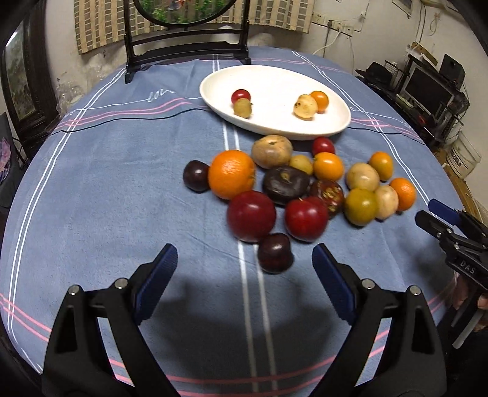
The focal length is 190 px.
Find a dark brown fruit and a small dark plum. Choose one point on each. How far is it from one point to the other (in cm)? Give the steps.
Dark brown fruit: at (285, 185), depth ≈ 17.1 cm
Small dark plum: at (196, 176), depth ≈ 17.1 cm
Gap in the image plane ≈ 8.3 cm
Depth gap = 17.1 − 17.1 = 0.0 cm
Straight-line distance = √(gap in the image plane² + depth gap²) = √(8.3² + 0.0²) = 8.3 cm
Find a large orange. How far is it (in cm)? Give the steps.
Location: (232, 174)
Opposite edges: (208, 184), (254, 162)
Size in the image = √((254 − 208)² + (184 − 162)²) = 51 px
Real size ≈ 4.4 cm
Depth = focal length × real size / size in the image = 190 × 4.4 / 51 = 16.4 cm
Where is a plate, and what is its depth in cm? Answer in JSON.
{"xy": [274, 79], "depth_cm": 34.4}
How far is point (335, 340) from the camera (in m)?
0.105
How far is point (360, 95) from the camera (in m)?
0.387
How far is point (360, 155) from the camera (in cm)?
24.1
